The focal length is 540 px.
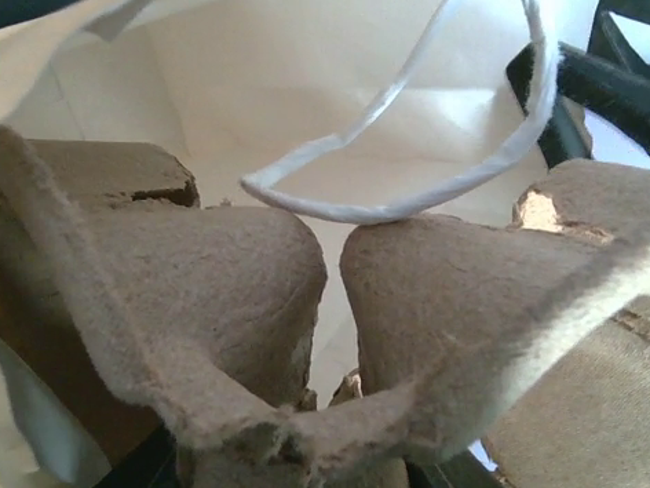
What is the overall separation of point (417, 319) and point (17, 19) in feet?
1.006

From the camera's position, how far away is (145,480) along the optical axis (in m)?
0.062

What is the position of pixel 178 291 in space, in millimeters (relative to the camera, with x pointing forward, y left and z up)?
(82, 23, -7)

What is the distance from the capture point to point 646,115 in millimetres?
146

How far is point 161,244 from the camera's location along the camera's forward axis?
0.287 ft

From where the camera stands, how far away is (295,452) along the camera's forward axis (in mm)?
68

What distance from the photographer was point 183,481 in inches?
2.70

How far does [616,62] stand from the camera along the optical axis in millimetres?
183

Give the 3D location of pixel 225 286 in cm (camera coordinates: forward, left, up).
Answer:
(8.6, 1.6, -0.7)

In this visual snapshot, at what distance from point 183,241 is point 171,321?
16 millimetres

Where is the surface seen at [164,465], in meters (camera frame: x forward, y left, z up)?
(0.066, 0.020, -0.028)

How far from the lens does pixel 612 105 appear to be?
151 millimetres

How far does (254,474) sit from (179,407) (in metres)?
0.013

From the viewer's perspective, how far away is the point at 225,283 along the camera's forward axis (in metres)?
0.087

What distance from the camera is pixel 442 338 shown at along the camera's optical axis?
76 millimetres
